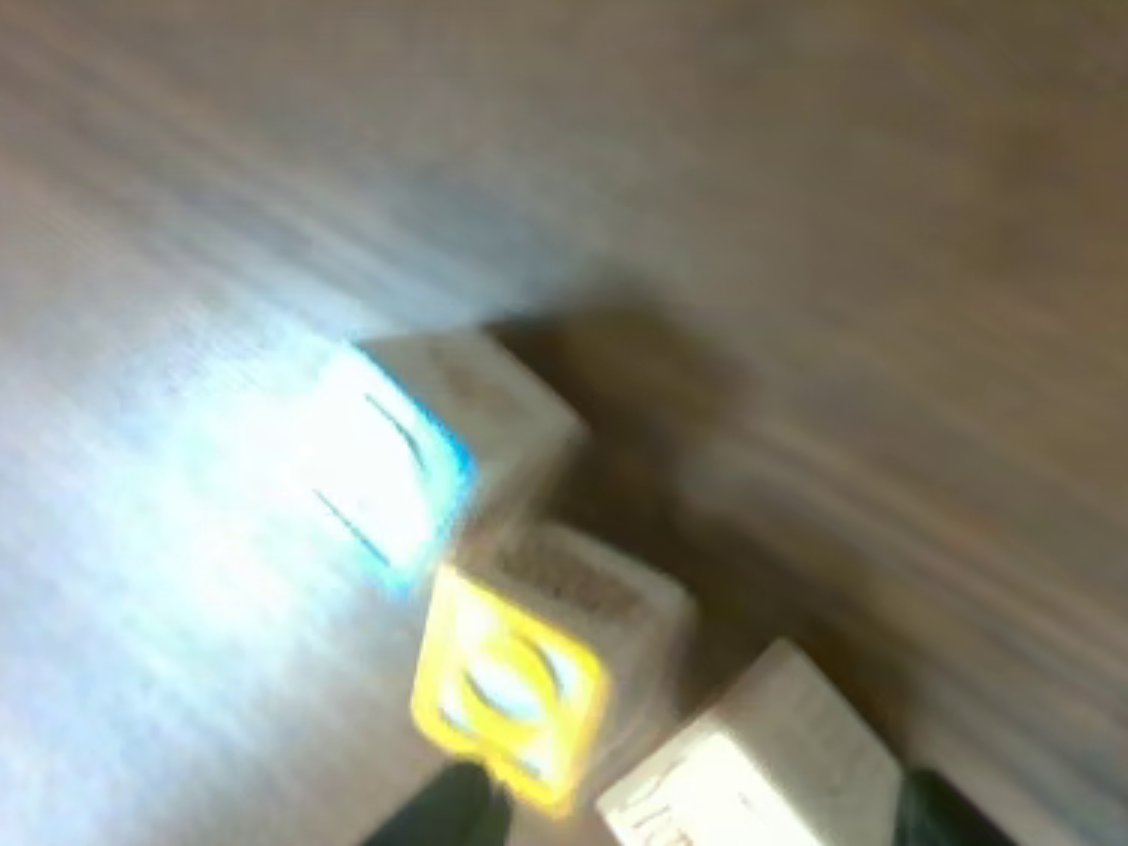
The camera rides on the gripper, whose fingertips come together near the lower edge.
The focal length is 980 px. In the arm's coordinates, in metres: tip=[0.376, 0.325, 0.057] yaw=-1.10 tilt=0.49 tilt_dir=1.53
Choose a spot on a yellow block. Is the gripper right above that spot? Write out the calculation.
Yellow block: pixel (511, 682)
Spot straight below the gripper: (862, 605)
Offset right in the image ≈ -0.045 m
Offset up in the image ≈ -0.010 m
Image right, in the arm's axes = (cos(yaw), sin(yaw)) = (cos(-1.10), sin(-1.10)) = (0.454, -0.891)
Image up, in the arm's axes = (-sin(yaw), cos(yaw)) = (0.891, 0.454)
Move = offset right · image right + offset up · image up = -0.045 · (0.454, -0.891) + (-0.010) · (0.891, 0.454) = (-0.029, 0.036) m
Goal = tip + move = (0.376, 0.325) + (-0.029, 0.036) = (0.347, 0.361) m
Distance to move = √((-0.029)² + 0.036²) = 0.046 m
Lined up (within 0.02 m)? 0.046 ≥ 0.02, so no
